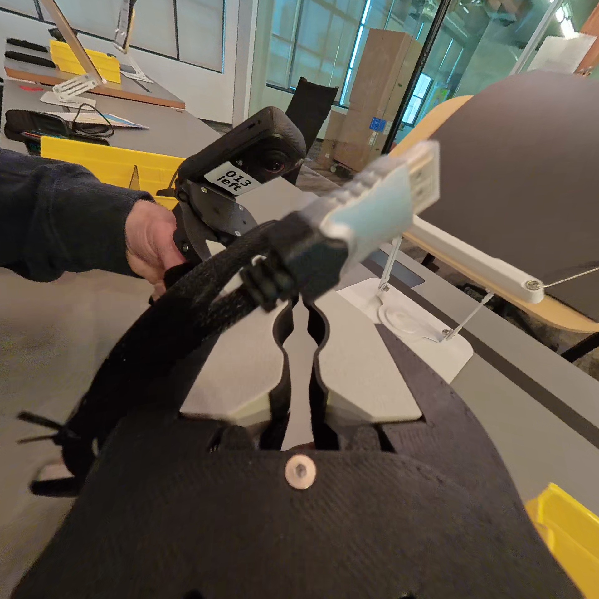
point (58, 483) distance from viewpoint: 0.195 meters
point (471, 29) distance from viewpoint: 3.855 meters
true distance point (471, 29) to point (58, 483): 6.299 meters
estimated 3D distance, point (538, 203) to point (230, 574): 0.415 meters
